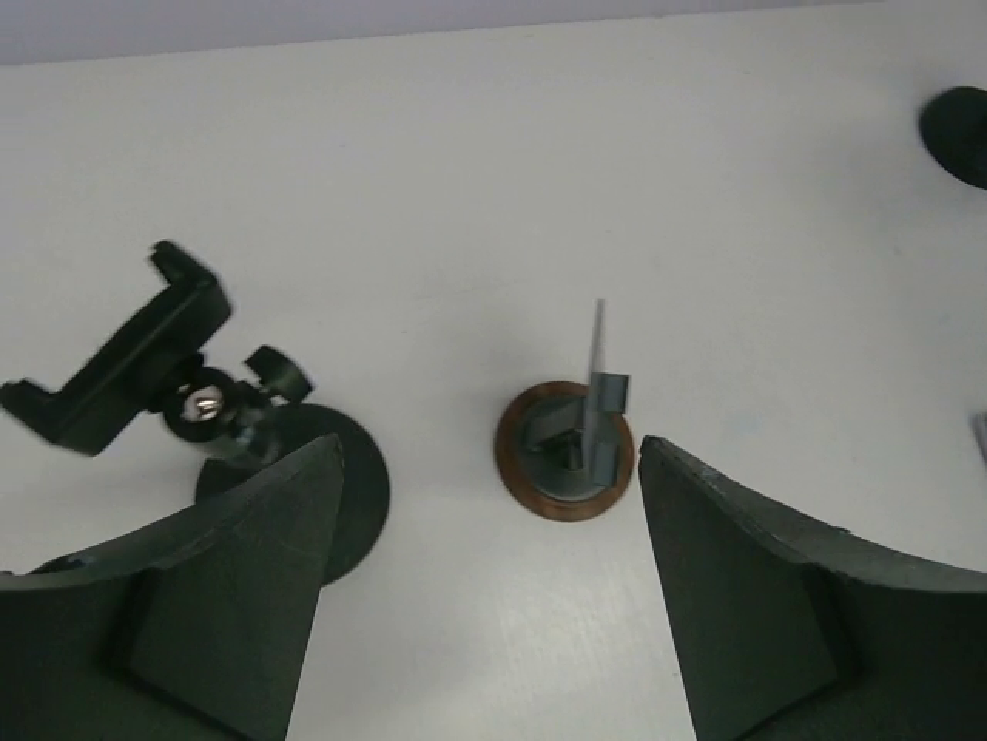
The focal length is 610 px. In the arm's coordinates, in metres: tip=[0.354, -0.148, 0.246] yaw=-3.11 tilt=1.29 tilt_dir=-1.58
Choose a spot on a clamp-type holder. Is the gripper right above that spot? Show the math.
Clamp-type holder: pixel (125, 363)
Going straight down, the gripper lands at: (440, 561)
Error right in the image ≈ -0.114 m
Error up in the image ≈ 0.039 m
Image right, in the arm's axes = (cos(yaw), sin(yaw)) = (cos(-3.11), sin(-3.11)) = (-1.000, -0.032)
Image up, in the arm's axes = (-sin(yaw), cos(yaw)) = (0.032, -1.000)
Move = error right × image right + error up × image up = -0.114 × (-1.000, -0.032) + 0.039 × (0.032, -1.000) = (0.115, -0.035) m
Goal = tip + move = (0.354, -0.148) + (0.115, -0.035) = (0.469, -0.183) m
Length of the move = √(0.115² + (-0.035)²) = 0.120 m
Lined up (within 0.02 m)? 0.120 ≥ 0.02, so no
